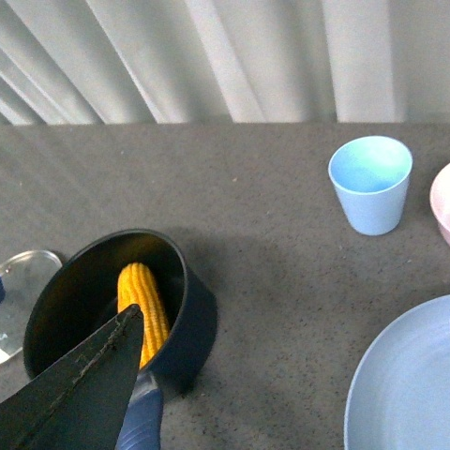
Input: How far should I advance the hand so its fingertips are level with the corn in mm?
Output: about 235 mm
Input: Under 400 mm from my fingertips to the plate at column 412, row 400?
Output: yes
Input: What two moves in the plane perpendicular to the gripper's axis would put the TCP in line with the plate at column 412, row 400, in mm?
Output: right by 108 mm / down by 195 mm
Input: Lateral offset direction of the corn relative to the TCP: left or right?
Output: left
